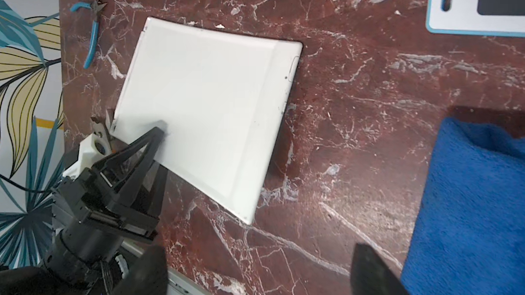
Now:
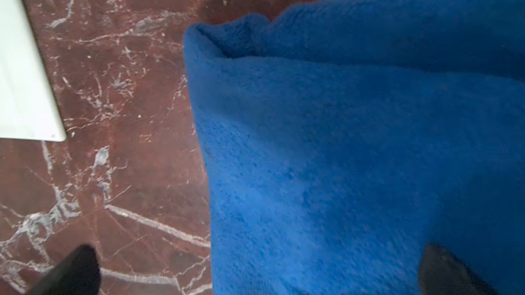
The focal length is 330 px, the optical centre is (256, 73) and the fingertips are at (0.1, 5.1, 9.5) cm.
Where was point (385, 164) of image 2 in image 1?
out of view
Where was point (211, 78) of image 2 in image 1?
[466, 155]
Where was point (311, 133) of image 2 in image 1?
out of view
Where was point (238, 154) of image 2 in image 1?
[463, 204]
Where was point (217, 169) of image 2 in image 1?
[437, 208]
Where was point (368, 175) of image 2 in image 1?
out of view
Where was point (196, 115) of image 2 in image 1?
[432, 170]
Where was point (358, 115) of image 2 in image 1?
out of view
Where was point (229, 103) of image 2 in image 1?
[471, 173]
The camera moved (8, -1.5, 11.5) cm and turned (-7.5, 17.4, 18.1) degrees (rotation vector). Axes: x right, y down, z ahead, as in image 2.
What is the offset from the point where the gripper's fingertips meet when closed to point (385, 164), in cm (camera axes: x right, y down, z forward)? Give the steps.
In image 1: out of view, so can't triangulate
Depth ≈ 9.7 cm
Right of the camera ≈ 3.8 cm
Down from the camera ≈ 2.5 cm
From the fingertips = (right, down, depth) - fingertips = (3.8, 2.5, 9.7) - (0.1, 5.1, 9.5) = (3.7, -2.6, 0.2) cm
If I closed now, would that point be between the fingertips? no
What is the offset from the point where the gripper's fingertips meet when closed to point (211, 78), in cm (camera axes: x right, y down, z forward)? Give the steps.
In image 1: (466, 155)
Lens distortion: small
Corrected for the turn = (466, 155) rotated by (7.5, -17.4, -18.1) degrees = (351, 58)
Parallax in x = 351 - 211 = 140 px
Pixels from centre = 351 - 256 = 95 px
Depth = (focal length * move right - pixels from centre * move ahead) / parallax = (330 * 8 - 95 * 11.5) / 140 = (2640 - 1092.5) / 140 = 1547.5 / 140 = 11.1 cm
Right of the camera = (x - centre x) * depth / focal length = (211 - 256) * 11.1 / 330 = -1.5 cm
Down from the camera = (y - centre y) * depth / focal length = (78 - 73) * 11.1 / 330 = 0.2 cm
From the fingertips = (right, down, depth) - fingertips = (-1.5, 0.2, 11.1) - (0.1, 5.1, 9.5) = (-1.6, -4.9, 1.6) cm
If I closed now, would that point be between the fingertips? no
